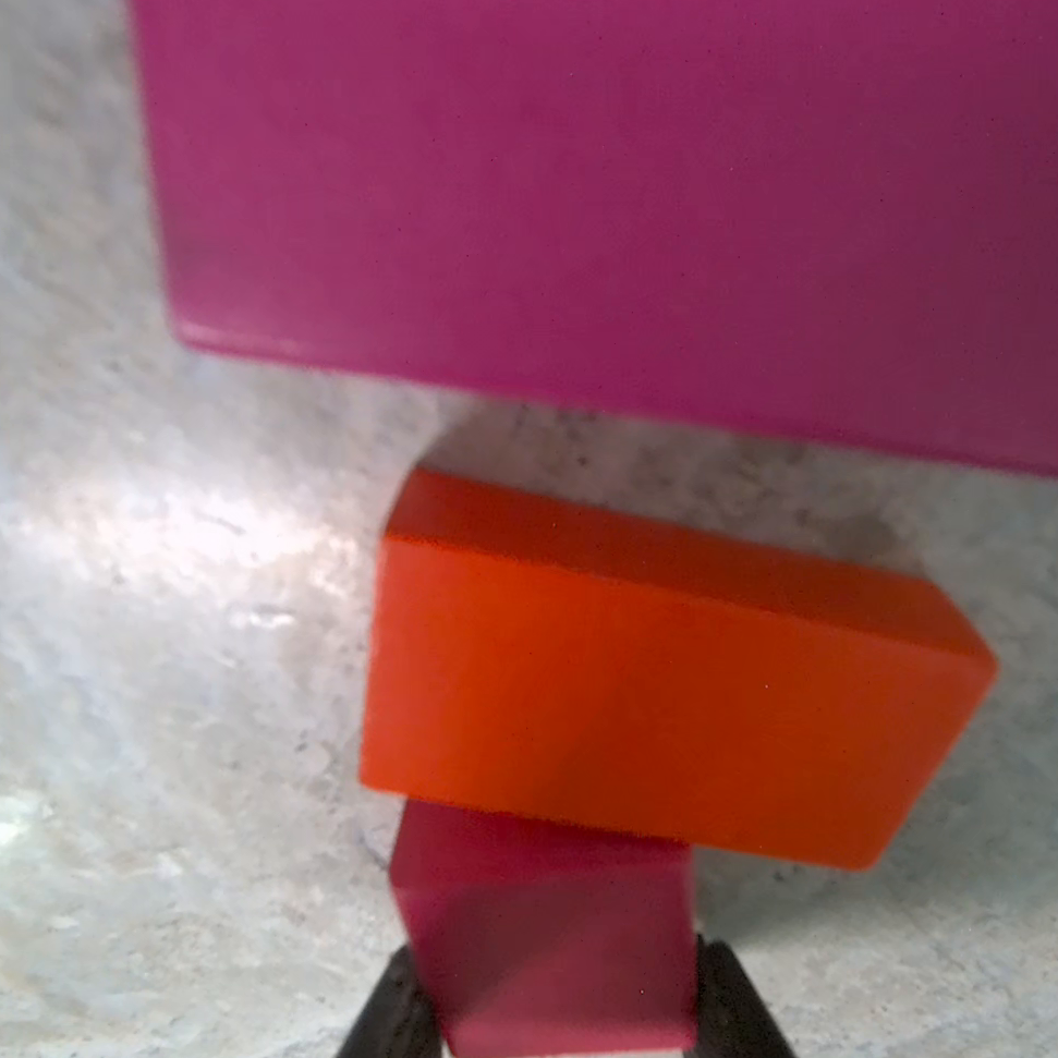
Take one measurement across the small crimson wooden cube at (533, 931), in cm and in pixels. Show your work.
True size ≈ 3.1 cm
Edge pixels: (406, 931), (694, 931)
Apparent size = 694 − 406 = 288 px
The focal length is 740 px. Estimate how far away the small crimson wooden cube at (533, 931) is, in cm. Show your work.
Depth = focal length × true size / apparent size = 740 × 3.1 / 288 = 8.0 cm
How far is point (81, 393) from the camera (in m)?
0.06
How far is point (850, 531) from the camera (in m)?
0.07
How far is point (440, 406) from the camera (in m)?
0.06
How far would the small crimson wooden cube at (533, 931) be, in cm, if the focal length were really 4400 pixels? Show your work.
Depth = focal length × true size / apparent size = 4400 × 3.1 / 288 = 47.4 cm
